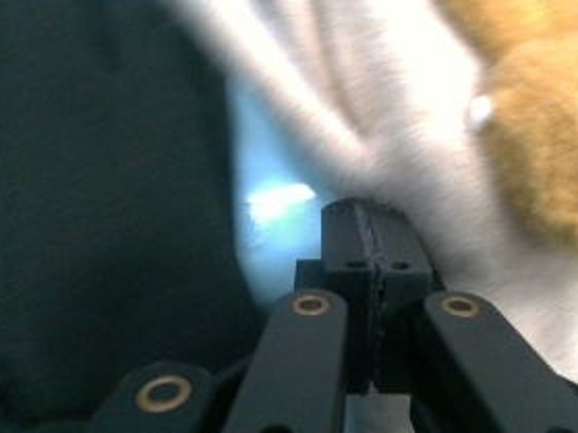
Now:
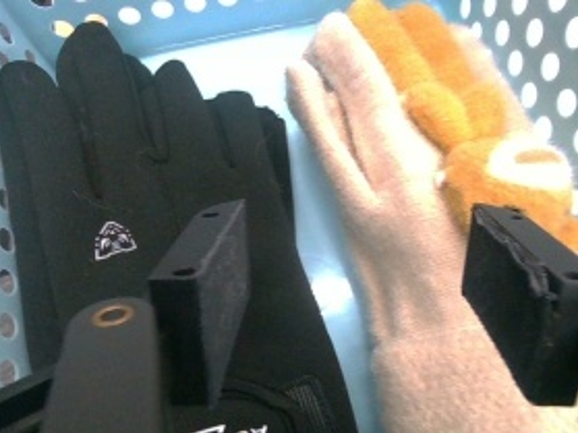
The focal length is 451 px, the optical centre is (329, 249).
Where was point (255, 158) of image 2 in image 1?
[161, 55]
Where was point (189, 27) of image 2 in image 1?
out of view
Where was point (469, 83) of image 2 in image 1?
out of view
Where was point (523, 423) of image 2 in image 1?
out of view
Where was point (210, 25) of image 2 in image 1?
out of view
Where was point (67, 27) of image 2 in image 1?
out of view
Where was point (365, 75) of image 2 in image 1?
out of view
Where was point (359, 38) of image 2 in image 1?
out of view
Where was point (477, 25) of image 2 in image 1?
out of view
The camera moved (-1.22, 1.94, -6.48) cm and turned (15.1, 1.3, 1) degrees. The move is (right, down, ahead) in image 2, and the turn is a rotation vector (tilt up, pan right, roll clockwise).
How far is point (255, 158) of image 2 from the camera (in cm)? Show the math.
Same point in image 1: (161, 55)
Lens distortion: small
Corrected for the turn = (161, 55) rotated by (-15.1, -1.3, -1) degrees = (160, 186)
Parallax in x = 160 - 255 = -95 px
Pixels from centre = 160 - 329 = -169 px
Depth = (focal length * move right - pixels from centre * move ahead) / parallax = (451 * (-1.22) - (-169) * (-6.48)) / (-95) = (-550.22 - 1095.12) / (-95) = -1645.34 / (-95) = 17.3 cm
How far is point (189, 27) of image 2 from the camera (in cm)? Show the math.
Same point in image 1: out of view, so can't triangulate
Depth by eye ≈ 20.8 cm
